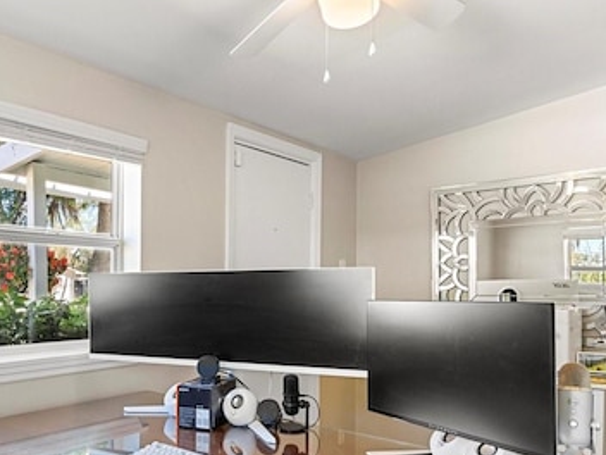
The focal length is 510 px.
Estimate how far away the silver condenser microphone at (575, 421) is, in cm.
115.5
